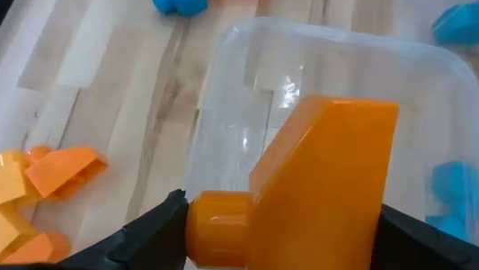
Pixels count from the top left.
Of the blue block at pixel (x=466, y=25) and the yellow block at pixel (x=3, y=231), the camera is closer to the yellow block.
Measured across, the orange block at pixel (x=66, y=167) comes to 6.3cm.
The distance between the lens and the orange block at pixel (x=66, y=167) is 29.1cm.
